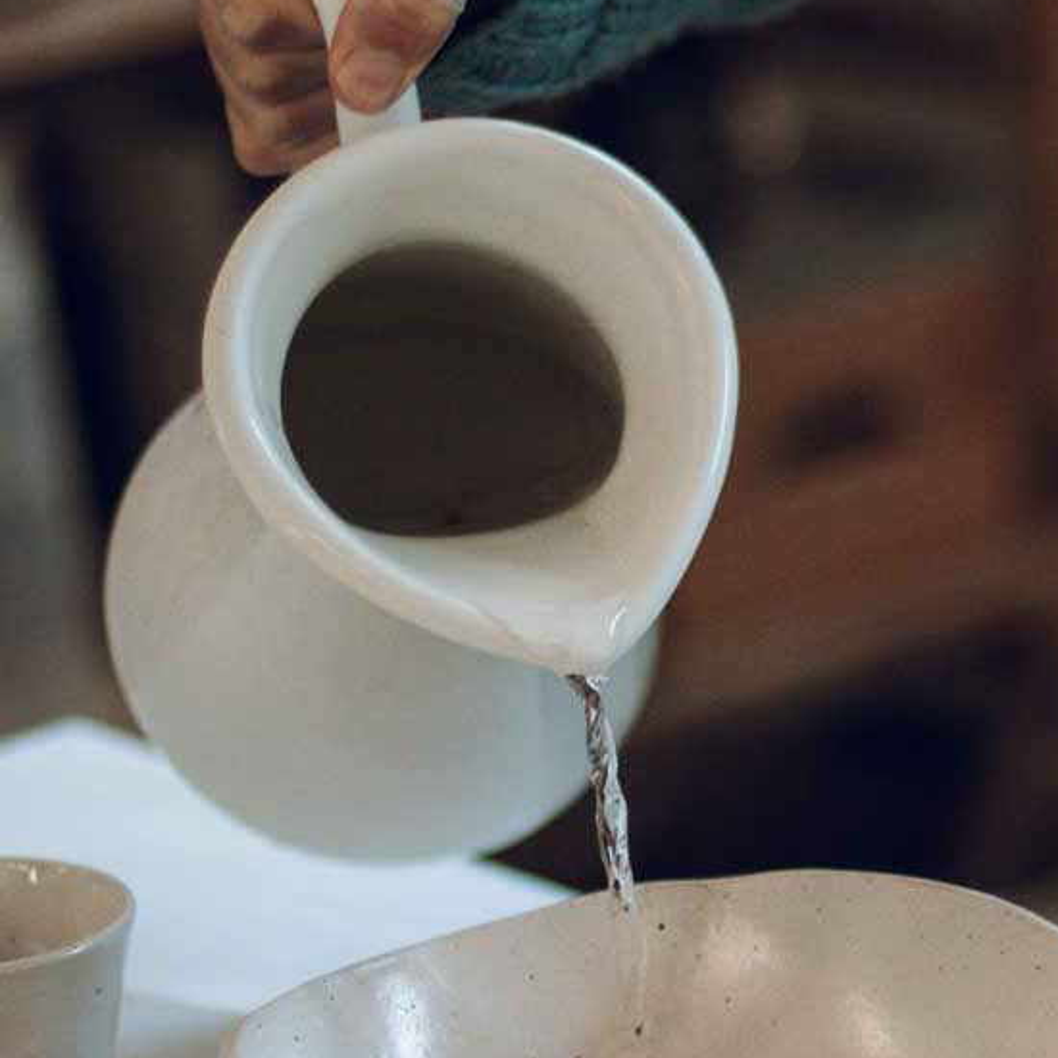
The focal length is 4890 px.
**how about point [522, 945], is it farther than 84cm from the camera
Yes or no?**
Yes

**Less than 280cm from the camera: is that where the speckled ceramic bowl at [699, 1047] is? Yes or no?**
Yes

**Find the distance between the white ceramic pitcher at [416, 618] and the camera. Roughly is fine. Tell me briefly.**
114cm or so.

**Estimate depth: point [206, 522]. Roughly is fine. Tell me briefly.**
Roughly 122cm from the viewpoint.

**Camera-to-point [420, 189] range? Roughly is fine. Tell me briefly.**
It's about 119cm away.

**Under 49cm from the camera, point [456, 233]? Yes or no?**
No

